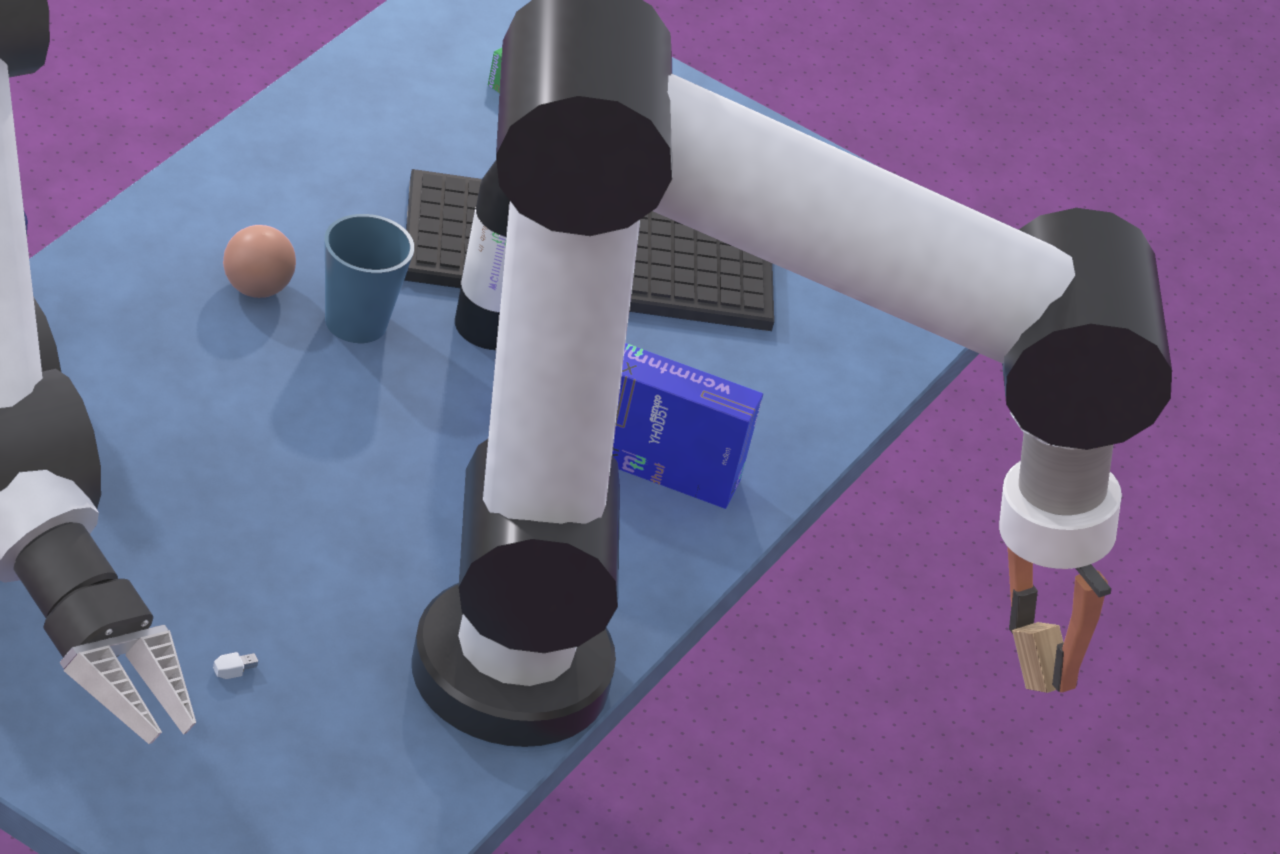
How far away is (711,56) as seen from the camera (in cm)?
440.0

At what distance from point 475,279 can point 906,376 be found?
0.36 meters

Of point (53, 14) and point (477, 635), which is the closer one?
point (477, 635)

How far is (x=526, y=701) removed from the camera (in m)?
2.65

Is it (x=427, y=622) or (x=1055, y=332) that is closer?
(x=1055, y=332)

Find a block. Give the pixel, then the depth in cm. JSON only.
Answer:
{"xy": [1037, 654], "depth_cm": 267.2}

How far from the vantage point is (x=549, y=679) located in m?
2.66

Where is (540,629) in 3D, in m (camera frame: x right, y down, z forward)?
(-0.068, 0.139, 2.593)

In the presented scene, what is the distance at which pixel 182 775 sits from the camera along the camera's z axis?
8.479 ft

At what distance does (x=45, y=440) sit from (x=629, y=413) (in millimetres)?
537

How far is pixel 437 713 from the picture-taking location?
266.2 cm

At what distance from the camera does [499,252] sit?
2901mm

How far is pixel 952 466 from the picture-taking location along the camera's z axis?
3.94 metres

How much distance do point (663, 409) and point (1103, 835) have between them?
95.1cm

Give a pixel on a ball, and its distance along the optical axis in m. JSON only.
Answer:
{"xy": [259, 261], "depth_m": 2.924}

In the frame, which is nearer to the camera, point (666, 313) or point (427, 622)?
point (427, 622)

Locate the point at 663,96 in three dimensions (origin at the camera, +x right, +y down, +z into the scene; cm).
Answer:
(1.5, -20.5, 233.7)

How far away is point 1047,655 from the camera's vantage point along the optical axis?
267.4cm

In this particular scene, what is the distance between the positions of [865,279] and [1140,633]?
1470 mm
